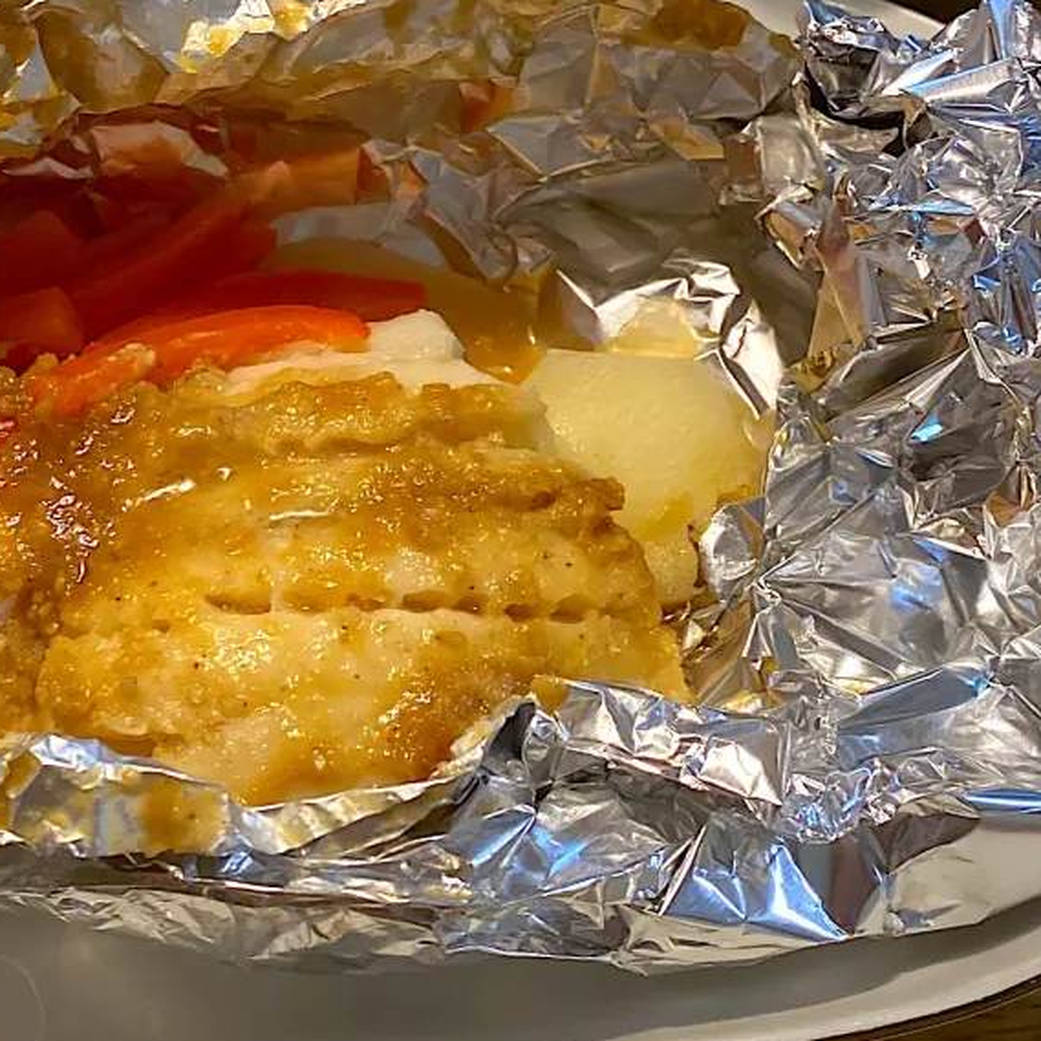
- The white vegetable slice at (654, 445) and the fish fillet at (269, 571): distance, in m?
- 0.069 metres.
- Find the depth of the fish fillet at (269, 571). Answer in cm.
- 33.8 centimetres.
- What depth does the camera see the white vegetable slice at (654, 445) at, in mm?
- 378 millimetres.
